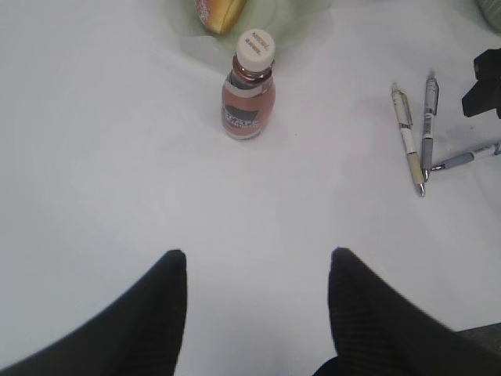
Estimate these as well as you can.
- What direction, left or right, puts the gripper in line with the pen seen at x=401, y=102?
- I'm going with right.
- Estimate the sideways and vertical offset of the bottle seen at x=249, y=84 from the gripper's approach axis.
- You'd move 5mm left and 25mm up.
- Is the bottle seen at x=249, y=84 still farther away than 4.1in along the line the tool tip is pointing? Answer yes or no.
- Yes.
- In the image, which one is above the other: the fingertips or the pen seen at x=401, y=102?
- The pen seen at x=401, y=102 appears above the fingertips in the image.
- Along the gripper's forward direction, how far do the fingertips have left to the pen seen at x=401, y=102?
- Something like 398mm.
